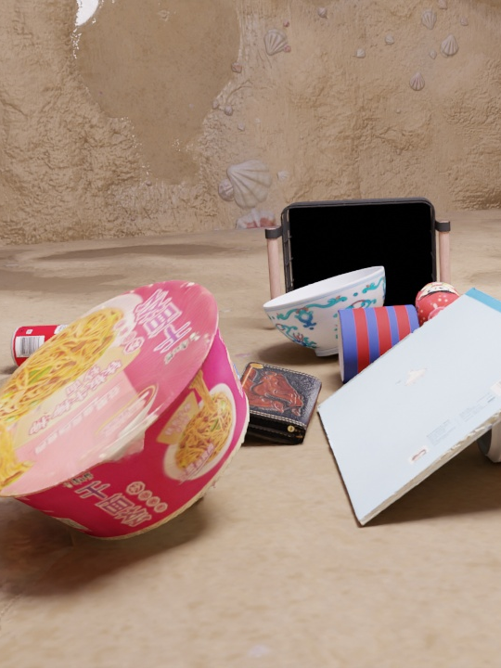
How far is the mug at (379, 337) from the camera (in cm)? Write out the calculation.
Edge pixels: (339, 324), (419, 324)
True span ≈ 8.3 cm
Span in the image = 419 - 339 = 80 px
Focal length ≈ 850 px
Distance from the camera = focal length × true span / span in the image = 850 × 8.3 / 80 = 88.2 cm
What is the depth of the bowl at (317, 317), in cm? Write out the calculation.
Edge pixels: (267, 317), (385, 276)
True span ≈ 14.3 cm
Span in the image = √((385 - 267)² + (317 - 276)²) = 125 px
Distance from the camera = focal length × true span / span in the image = 850 × 14.3 / 125 = 97.2 cm
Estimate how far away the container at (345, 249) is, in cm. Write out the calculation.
Edge pixels: (266, 230), (449, 230)
True span ≈ 25.2 cm
Span in the image = 449 - 266 = 183 px
Distance from the camera = focal length × true span / span in the image = 850 × 25.2 / 183 = 117.0 cm
